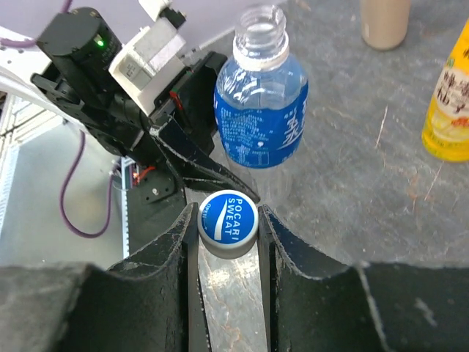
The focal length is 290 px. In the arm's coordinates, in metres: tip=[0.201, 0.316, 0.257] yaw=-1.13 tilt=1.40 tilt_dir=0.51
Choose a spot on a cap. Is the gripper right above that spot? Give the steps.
Cap: pixel (228, 218)
Going straight down, the gripper lands at: (229, 210)
Offset right in the image ≈ 0.008 m
Offset up in the image ≈ -0.011 m
Image right, in the arm's axes = (cos(yaw), sin(yaw)) = (cos(-1.13), sin(-1.13)) = (0.427, -0.904)
Image up, in the arm's axes = (-sin(yaw), cos(yaw)) = (0.904, 0.427)
Move = offset right * image right + offset up * image up = 0.008 * (0.427, -0.904) + (-0.011) * (0.904, 0.427) = (-0.007, -0.012) m
New position = tip + move = (0.201, 0.316) + (-0.007, -0.012) = (0.194, 0.304) m
Distance to move = sqrt((-0.007)^2 + (-0.012)^2) = 0.014 m
Lined up (within 0.02 m)? 0.014 < 0.02, so yes
